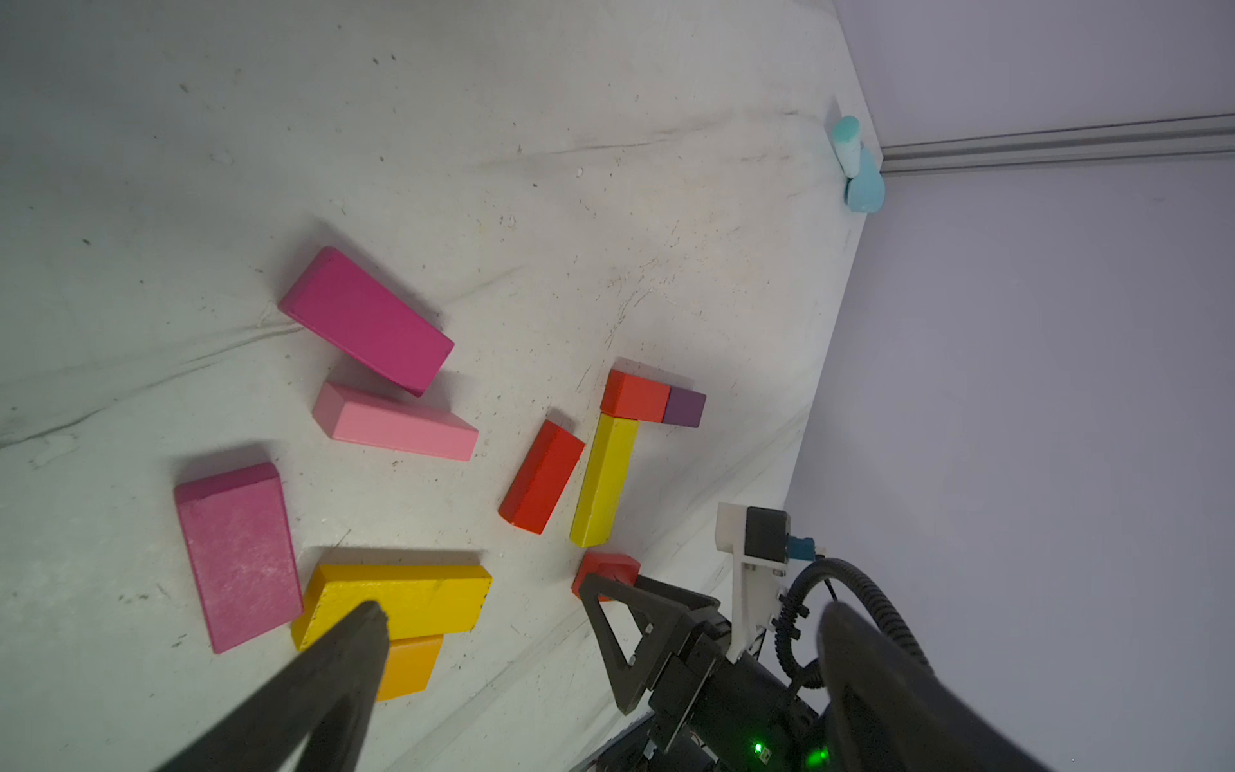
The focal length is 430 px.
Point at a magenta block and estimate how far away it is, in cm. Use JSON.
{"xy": [233, 513], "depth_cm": 15.4}
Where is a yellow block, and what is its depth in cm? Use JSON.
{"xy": [615, 432], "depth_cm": 30.4}
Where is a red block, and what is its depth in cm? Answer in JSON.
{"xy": [542, 478], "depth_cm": 26.1}
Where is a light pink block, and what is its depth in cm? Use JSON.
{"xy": [362, 419], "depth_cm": 16.6}
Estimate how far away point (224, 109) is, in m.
0.141
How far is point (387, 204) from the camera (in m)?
0.182
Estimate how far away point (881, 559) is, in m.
0.615
